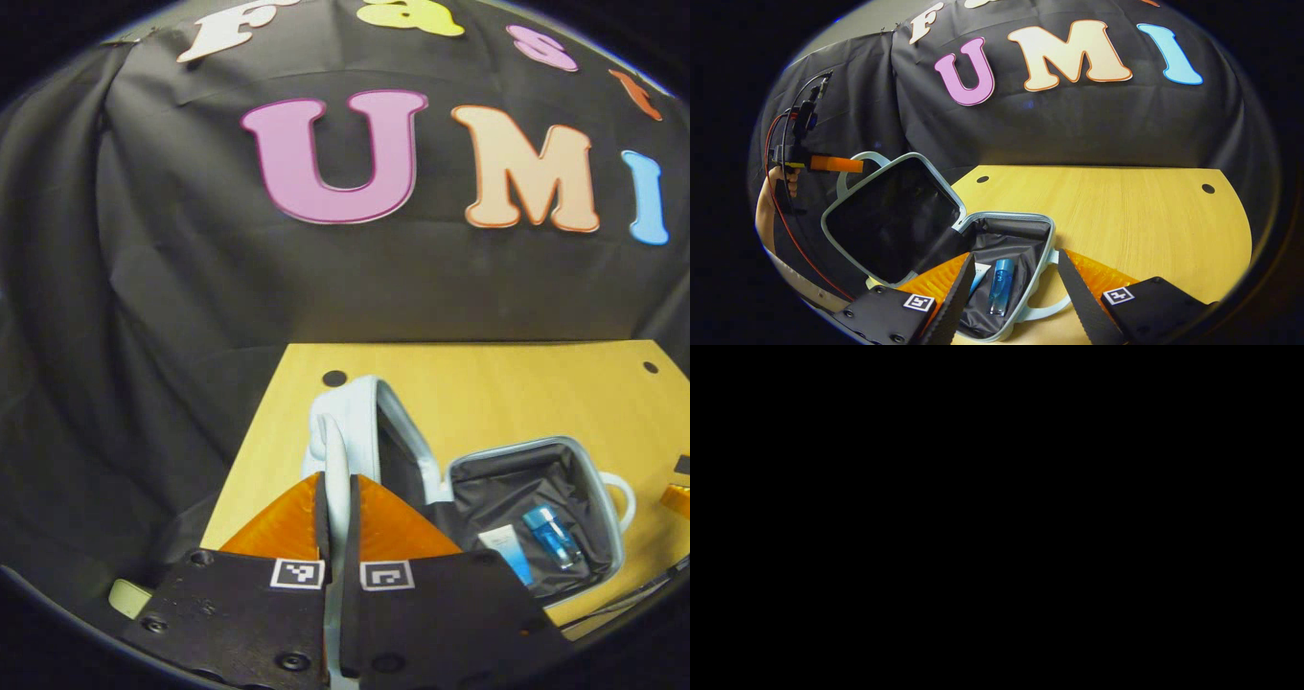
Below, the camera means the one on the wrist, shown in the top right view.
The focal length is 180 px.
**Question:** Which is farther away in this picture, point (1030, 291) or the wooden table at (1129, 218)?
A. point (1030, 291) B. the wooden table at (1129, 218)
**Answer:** B

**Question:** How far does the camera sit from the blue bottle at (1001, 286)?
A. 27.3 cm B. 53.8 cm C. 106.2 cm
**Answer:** A

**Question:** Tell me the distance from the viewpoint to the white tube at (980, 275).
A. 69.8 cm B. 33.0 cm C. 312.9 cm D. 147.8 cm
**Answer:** B

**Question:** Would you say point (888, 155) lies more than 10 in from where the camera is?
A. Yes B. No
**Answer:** A

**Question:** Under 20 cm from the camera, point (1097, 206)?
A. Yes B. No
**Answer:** B

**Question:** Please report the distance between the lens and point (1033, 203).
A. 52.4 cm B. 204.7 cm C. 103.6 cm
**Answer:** A

